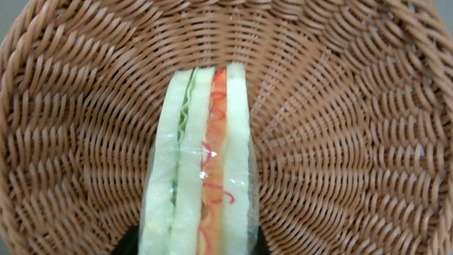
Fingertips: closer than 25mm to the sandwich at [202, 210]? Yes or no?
no

